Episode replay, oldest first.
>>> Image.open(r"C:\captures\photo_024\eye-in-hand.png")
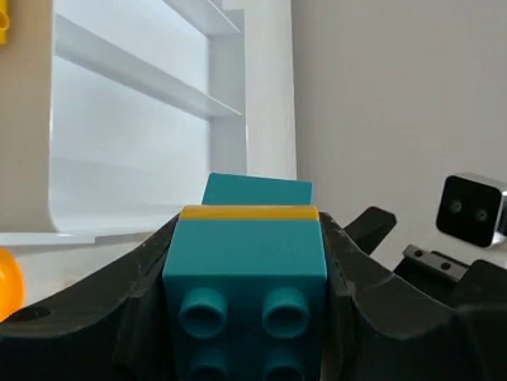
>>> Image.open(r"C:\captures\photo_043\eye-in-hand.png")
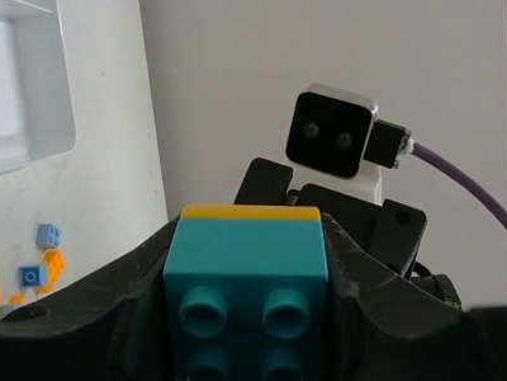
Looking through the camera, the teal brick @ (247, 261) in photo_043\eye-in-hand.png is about 10 centimeters away.
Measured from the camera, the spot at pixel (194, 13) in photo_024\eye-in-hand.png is 42 centimeters away.
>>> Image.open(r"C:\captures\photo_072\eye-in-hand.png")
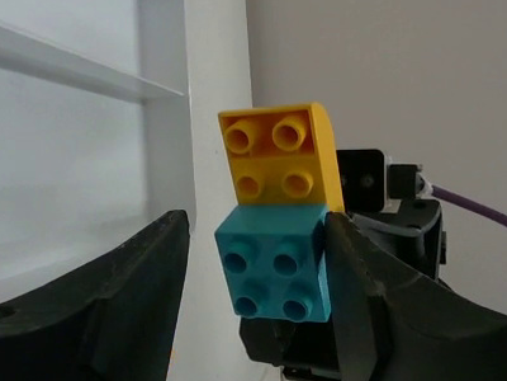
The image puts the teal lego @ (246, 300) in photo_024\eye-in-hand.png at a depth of 10 centimeters.
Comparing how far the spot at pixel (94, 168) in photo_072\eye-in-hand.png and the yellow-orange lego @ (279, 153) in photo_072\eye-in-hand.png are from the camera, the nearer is the yellow-orange lego @ (279, 153) in photo_072\eye-in-hand.png.
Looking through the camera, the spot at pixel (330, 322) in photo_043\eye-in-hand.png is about 11 centimeters away.
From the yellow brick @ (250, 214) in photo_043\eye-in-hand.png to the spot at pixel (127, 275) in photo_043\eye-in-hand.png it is 3 centimeters.
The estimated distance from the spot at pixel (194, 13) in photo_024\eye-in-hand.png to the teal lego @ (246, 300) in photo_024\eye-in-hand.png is 37 centimeters.
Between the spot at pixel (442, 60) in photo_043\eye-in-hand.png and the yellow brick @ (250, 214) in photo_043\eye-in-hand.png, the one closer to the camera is the yellow brick @ (250, 214) in photo_043\eye-in-hand.png.
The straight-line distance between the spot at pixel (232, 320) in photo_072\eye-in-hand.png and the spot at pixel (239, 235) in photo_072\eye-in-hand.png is 43 centimeters.
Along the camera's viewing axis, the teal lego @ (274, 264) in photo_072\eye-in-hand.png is 15 centimeters out.
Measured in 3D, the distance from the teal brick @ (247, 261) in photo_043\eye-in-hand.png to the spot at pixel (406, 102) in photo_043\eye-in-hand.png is 69 centimeters.
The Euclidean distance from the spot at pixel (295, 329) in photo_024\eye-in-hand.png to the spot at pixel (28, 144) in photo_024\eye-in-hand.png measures 16 centimeters.
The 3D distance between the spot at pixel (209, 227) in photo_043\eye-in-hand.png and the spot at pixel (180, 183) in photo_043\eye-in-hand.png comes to 68 centimeters.
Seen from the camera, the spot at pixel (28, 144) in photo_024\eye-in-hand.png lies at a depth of 22 centimeters.
